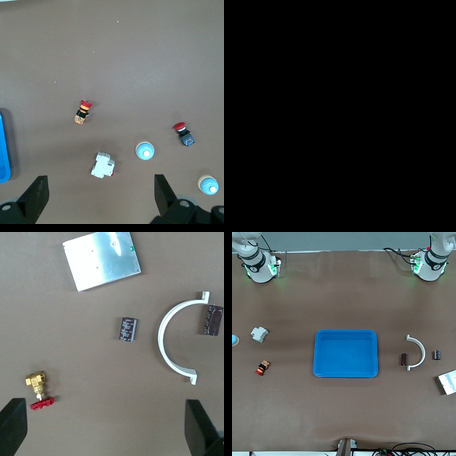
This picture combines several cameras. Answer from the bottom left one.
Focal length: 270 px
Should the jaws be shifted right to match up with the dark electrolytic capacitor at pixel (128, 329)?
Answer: Yes
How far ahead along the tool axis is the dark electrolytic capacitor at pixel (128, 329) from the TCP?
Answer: Approx. 39.2 centimetres
